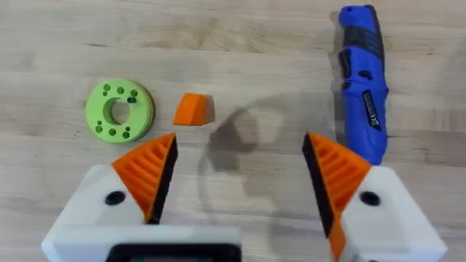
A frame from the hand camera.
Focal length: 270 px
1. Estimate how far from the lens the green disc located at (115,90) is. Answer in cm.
35.8 cm
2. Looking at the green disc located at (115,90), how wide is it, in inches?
3.6 in
